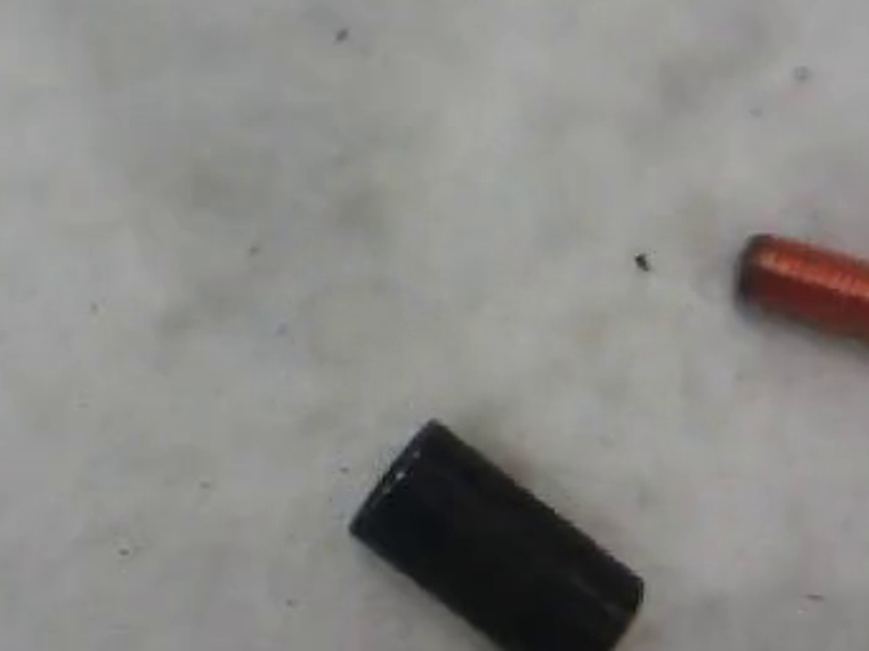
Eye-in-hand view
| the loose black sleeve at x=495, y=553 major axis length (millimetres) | 34 |
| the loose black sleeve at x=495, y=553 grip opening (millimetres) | 17 |
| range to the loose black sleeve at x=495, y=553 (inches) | 5.7 |
